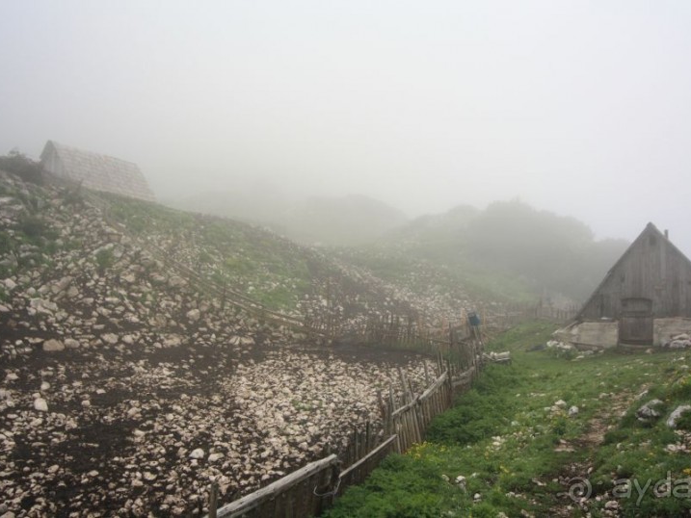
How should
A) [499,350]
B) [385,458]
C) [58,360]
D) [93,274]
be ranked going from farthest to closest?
[499,350] → [93,274] → [58,360] → [385,458]

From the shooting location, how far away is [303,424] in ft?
40.7

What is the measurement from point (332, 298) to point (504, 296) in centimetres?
2498

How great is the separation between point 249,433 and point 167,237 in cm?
2015

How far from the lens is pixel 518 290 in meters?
51.8

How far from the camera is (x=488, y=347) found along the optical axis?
2484cm

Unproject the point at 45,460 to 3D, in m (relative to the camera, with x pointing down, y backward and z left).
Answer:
(4.38, -9.35, 6.49)

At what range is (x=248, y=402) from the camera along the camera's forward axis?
13581 millimetres

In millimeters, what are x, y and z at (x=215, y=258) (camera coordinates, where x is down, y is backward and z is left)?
(-19, -28353, 8595)

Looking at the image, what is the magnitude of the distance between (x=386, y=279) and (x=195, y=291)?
73.7 feet

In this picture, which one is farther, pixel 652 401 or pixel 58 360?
pixel 58 360

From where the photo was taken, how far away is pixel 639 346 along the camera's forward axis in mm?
21825

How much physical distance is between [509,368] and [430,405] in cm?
738

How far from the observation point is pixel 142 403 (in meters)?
12.6

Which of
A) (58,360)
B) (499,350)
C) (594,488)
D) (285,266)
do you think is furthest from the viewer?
(285,266)

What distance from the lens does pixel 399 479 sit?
863 centimetres

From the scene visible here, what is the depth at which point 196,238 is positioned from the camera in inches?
1197

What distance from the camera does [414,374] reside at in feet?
58.4

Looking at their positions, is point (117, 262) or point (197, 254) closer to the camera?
point (117, 262)

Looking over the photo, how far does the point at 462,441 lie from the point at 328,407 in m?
4.33

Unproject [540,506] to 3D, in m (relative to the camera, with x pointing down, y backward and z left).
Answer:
(4.50, -7.65, -3.53)

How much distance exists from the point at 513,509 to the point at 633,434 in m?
3.75

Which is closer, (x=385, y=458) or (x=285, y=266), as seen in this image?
(x=385, y=458)
